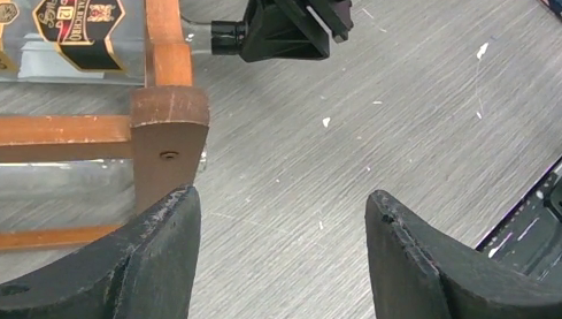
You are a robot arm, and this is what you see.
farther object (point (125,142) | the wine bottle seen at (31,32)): wine bottle seen at (31,32)
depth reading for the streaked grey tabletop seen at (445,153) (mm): 527
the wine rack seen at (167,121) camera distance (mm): 179
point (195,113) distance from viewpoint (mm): 183
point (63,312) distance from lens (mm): 60
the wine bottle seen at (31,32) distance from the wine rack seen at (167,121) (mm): 255
